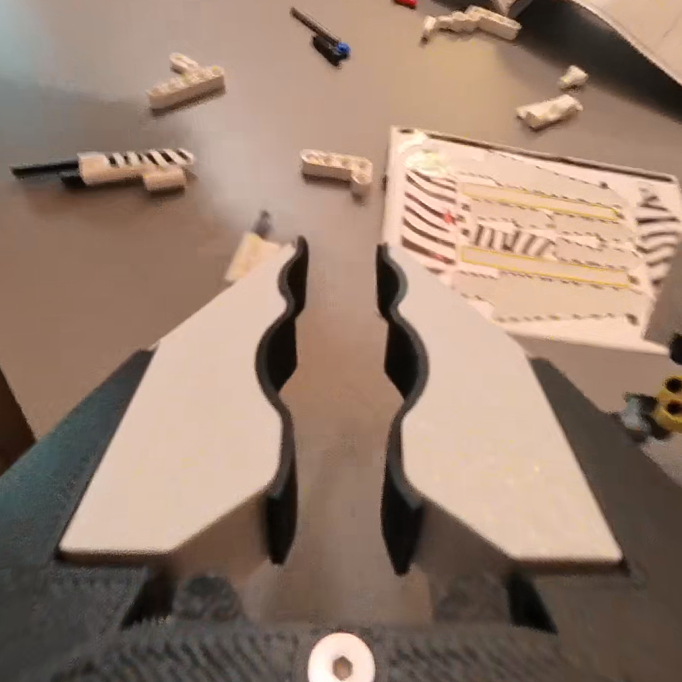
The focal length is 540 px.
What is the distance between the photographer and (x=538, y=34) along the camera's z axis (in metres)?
0.314

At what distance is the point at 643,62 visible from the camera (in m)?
0.310

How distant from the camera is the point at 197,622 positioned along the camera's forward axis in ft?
0.196

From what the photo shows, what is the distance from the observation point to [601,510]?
0.231 feet

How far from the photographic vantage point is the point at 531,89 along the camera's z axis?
0.944ft

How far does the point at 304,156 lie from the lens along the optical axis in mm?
237

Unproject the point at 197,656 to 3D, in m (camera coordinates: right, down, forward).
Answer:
(-0.013, 0.029, 0.054)

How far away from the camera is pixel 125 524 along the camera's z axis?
0.069 m

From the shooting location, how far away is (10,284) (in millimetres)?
201

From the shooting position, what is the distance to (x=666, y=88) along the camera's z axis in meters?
0.301
